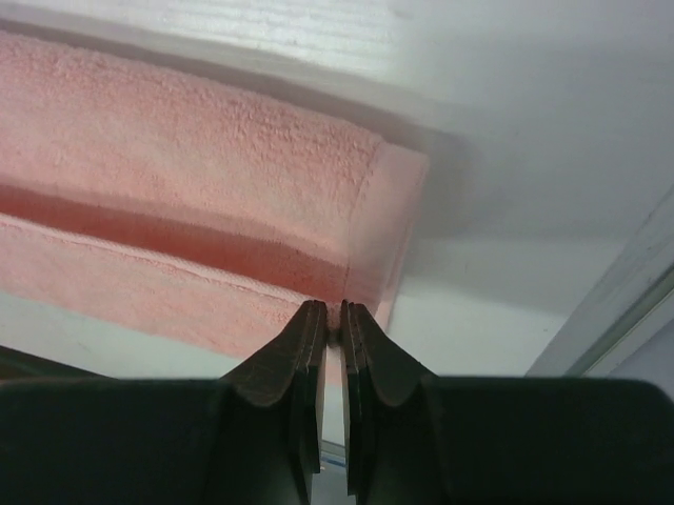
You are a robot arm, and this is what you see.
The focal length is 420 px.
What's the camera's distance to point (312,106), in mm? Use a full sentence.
The range from the camera to point (312,106) is 133 mm.
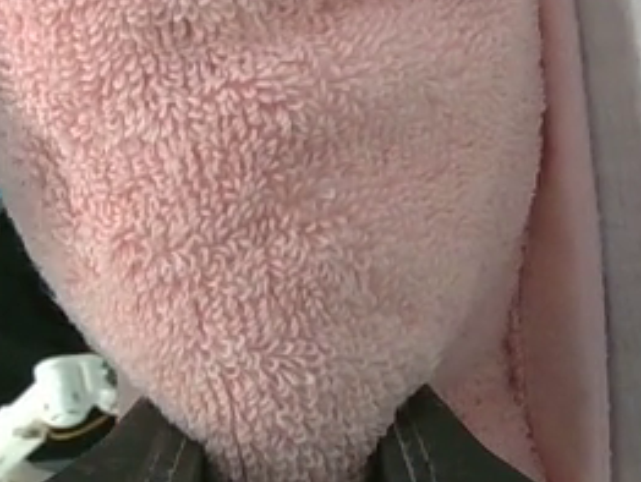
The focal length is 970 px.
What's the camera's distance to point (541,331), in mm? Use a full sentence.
The range from the camera to point (541,331) is 137 mm.
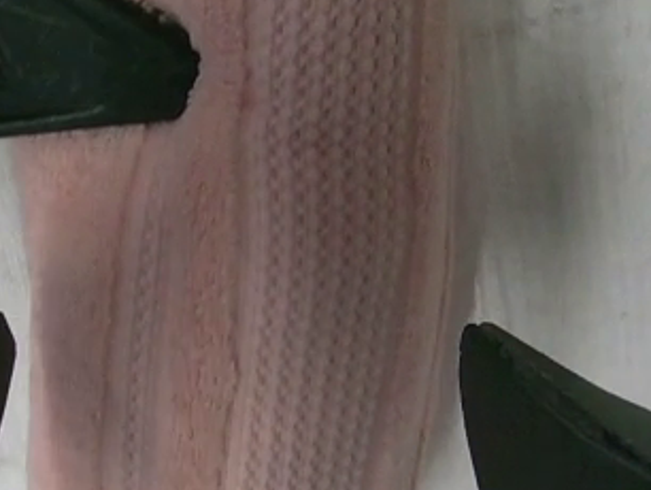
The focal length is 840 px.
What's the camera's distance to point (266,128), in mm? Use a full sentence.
The range from the camera to point (266,128) is 138 mm.
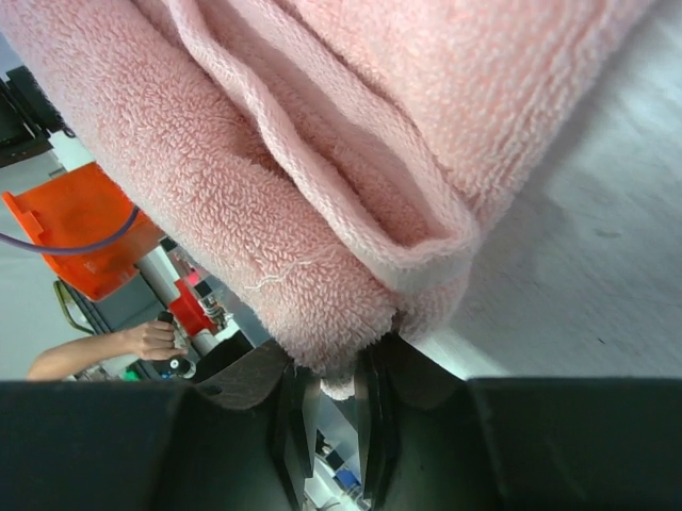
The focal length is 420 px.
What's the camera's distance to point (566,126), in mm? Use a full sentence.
The range from the camera to point (566,126) is 64 mm.
